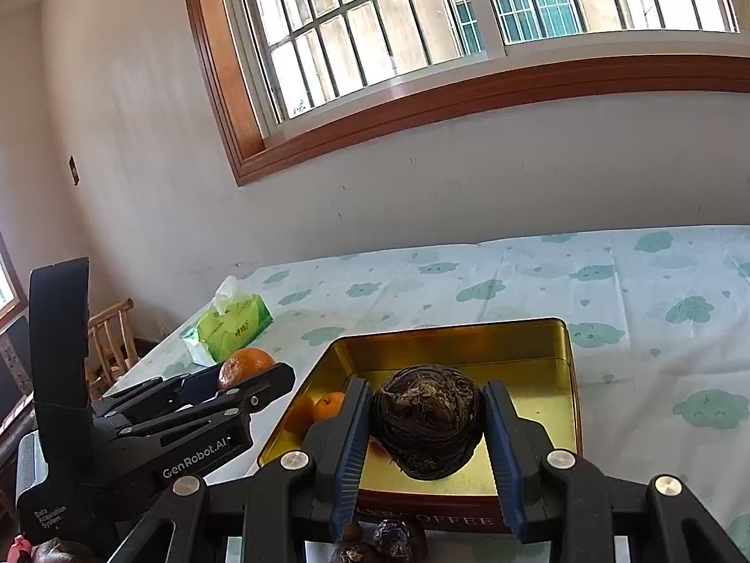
[request] If the dark wrinkled fruit at (427,417) were pushed toward the right edge of the photo, would it get horizontally farther from the green tissue pack?
[reply] yes
[request] From the camera's view, which side of the orange at (246,363) faces away from the dark wrinkled fruit at (427,417), left or right, so a sideways reach there won't hit the dark wrinkled fruit at (427,417)?
[reply] left
[request] If the camera pans right, does the green tissue pack leave the frame later or earlier than whatever is at the centre right now?
[reply] earlier
[request] If the dark wrinkled fruit at (427,417) and the green tissue pack were towed in a line straight toward the camera, would the dark wrinkled fruit at (427,417) be in front?
[reply] yes
